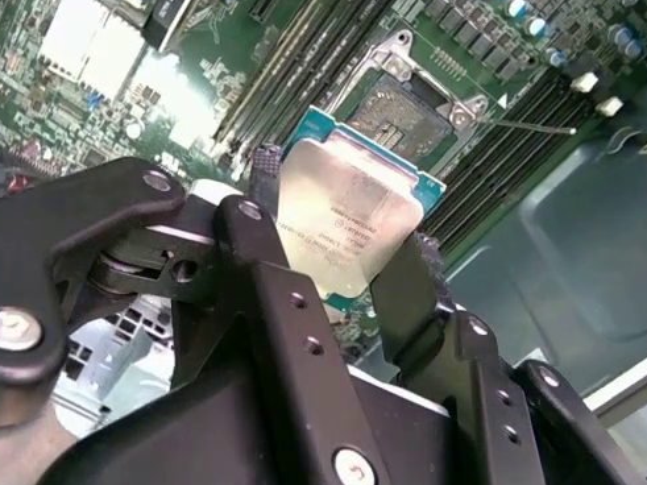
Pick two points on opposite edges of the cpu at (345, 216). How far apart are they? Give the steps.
True size ≈ 4.1 cm
Edges: (279, 174), (397, 249)
Apparent size = √((397 - 279)² + (249 - 174)²) = 140 px
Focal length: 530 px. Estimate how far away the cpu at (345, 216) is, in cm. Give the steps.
Distance = focal length · true size / apparent size = 530 · 4.1 / 140 = 15.5 cm
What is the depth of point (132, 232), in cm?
9.8
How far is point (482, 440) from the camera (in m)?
0.081
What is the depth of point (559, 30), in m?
0.266
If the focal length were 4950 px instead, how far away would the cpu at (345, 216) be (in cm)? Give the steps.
Distance = focal length · true size / apparent size = 4950 · 4.1 / 140 = 145.0 cm
